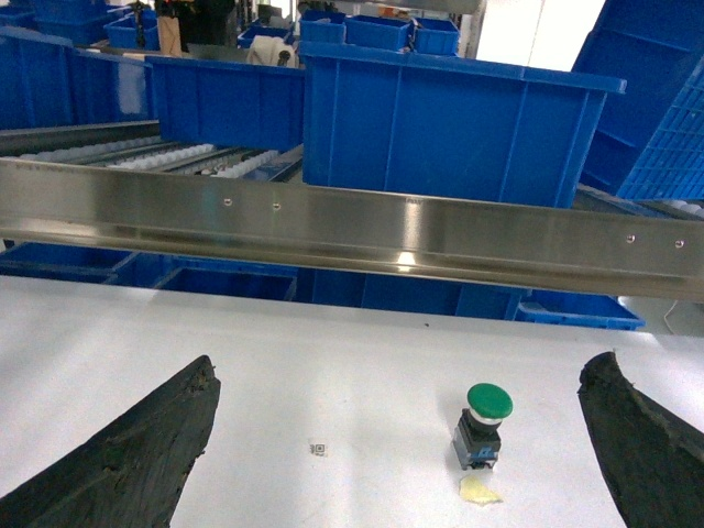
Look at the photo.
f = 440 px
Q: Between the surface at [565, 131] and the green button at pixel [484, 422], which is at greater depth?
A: the surface at [565, 131]
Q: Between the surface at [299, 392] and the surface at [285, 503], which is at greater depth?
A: the surface at [299, 392]
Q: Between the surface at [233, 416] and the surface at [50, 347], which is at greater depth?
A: the surface at [50, 347]
